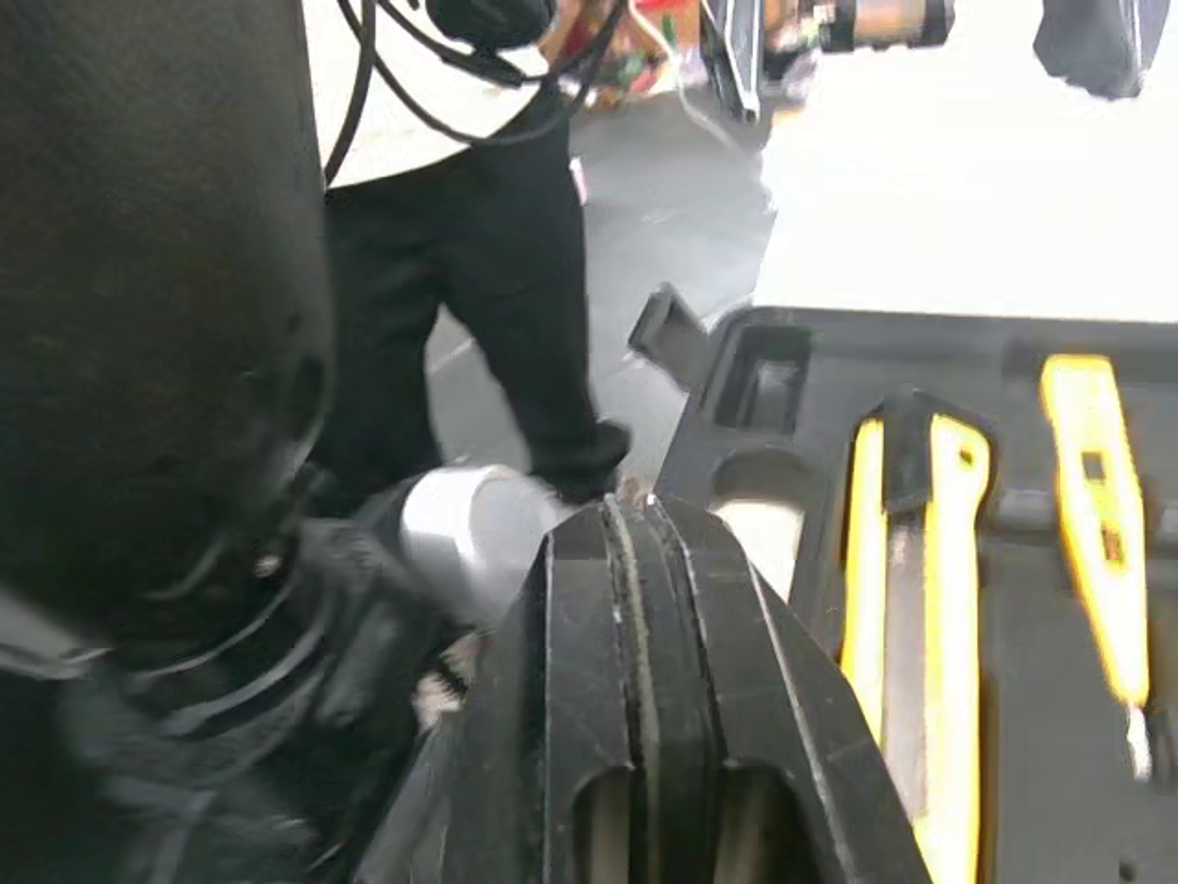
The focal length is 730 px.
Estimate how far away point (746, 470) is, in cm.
22.6
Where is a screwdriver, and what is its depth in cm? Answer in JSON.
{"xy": [923, 459], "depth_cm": 20.4}
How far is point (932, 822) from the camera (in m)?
0.14
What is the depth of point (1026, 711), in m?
0.16
